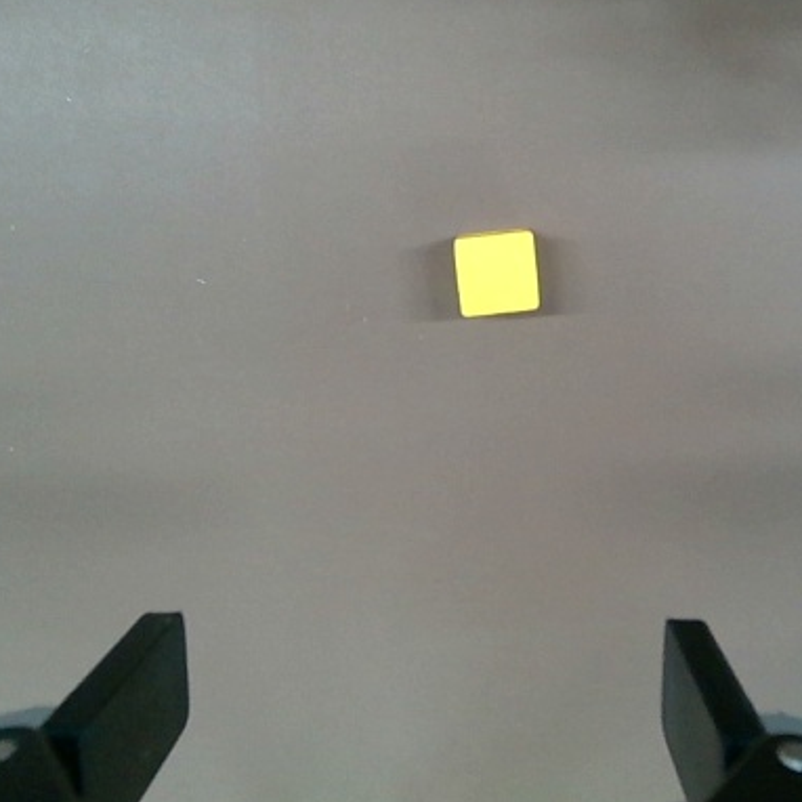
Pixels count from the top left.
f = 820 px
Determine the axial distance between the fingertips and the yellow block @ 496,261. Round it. 14 inches
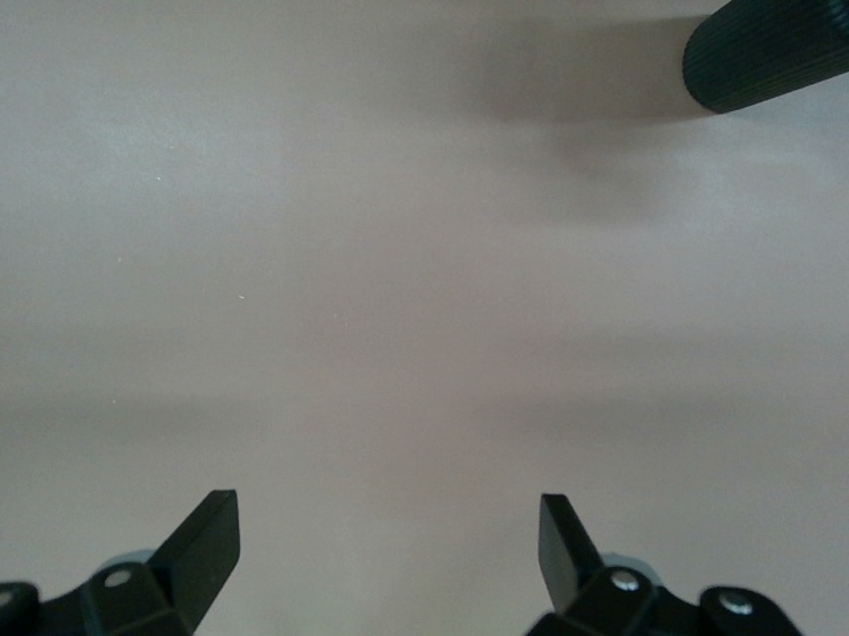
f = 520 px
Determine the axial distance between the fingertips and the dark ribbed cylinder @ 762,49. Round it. 10 inches
